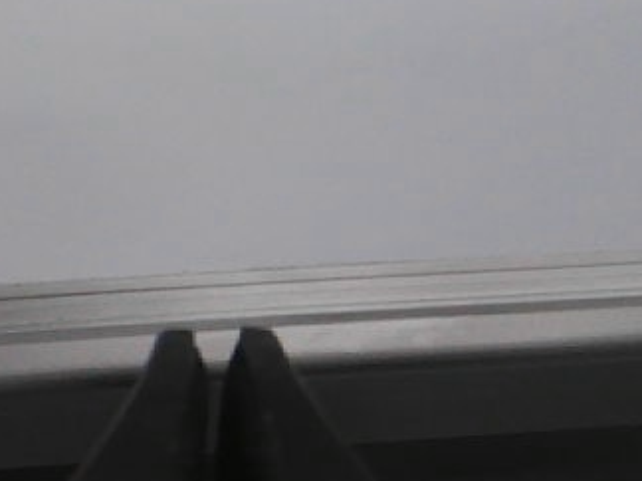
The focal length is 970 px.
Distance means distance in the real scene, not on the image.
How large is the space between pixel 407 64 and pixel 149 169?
0.06m

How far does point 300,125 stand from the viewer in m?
0.20

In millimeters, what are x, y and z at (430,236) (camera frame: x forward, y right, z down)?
(199, 22, -1)

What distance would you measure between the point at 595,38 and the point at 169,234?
9.7cm

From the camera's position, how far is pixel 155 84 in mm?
192

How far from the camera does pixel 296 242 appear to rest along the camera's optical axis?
19.4cm

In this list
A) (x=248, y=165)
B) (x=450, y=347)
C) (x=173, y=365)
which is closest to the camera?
(x=173, y=365)

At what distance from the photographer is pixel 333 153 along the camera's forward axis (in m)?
0.20

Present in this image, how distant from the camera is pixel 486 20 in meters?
0.20

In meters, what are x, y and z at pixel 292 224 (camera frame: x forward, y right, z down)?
(0.194, -0.006, -0.003)

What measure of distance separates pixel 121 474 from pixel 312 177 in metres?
0.12

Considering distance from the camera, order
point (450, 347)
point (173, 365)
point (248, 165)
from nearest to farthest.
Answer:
point (173, 365) → point (450, 347) → point (248, 165)

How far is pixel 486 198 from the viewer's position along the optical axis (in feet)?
0.66

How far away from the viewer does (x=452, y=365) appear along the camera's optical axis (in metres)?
0.17

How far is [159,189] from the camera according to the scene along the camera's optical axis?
0.624 ft

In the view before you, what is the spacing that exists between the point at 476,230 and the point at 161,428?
0.12 metres

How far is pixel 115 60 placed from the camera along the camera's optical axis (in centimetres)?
19.1

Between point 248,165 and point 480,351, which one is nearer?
point 480,351

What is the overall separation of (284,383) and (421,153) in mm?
107

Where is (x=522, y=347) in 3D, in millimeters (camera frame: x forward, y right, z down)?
(172, 33, 17)

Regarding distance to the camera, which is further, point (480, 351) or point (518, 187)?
point (518, 187)

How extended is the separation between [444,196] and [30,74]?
8.7cm
